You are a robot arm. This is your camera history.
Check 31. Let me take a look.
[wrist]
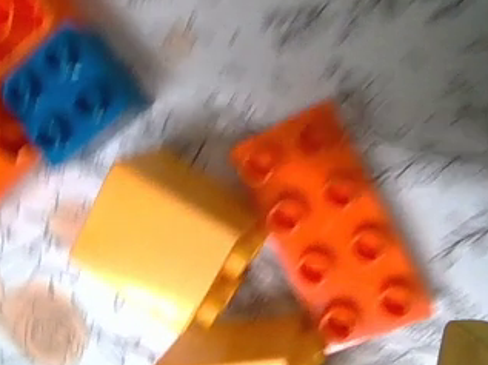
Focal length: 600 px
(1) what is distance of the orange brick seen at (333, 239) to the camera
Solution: 162mm.
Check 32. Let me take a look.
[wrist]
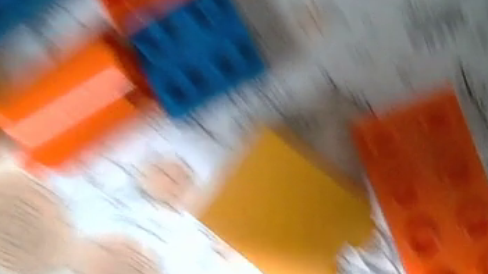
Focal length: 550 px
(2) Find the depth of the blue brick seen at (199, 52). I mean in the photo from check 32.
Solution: 153mm.
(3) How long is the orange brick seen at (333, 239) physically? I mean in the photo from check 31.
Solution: 63mm.
